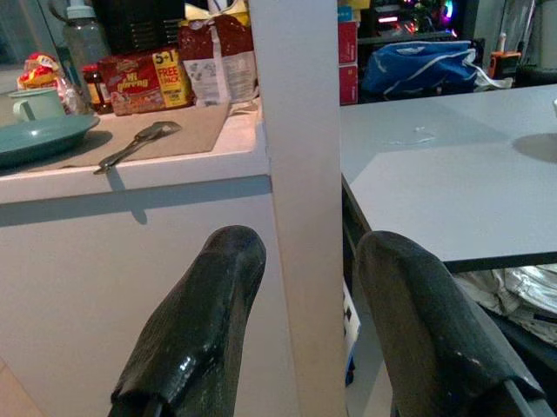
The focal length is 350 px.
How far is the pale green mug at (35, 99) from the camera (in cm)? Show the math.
True span ≈ 5.4 cm
Edges: (34, 88), (39, 118)
Span in pixels = √((39 - 34)² + (118 - 88)²) = 30 px
Depth = focal length · true span / span in pixels = 350 · 5.4 / 30 = 63.0 cm
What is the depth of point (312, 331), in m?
0.601
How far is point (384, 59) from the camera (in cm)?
99.9
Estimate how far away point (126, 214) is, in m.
0.480
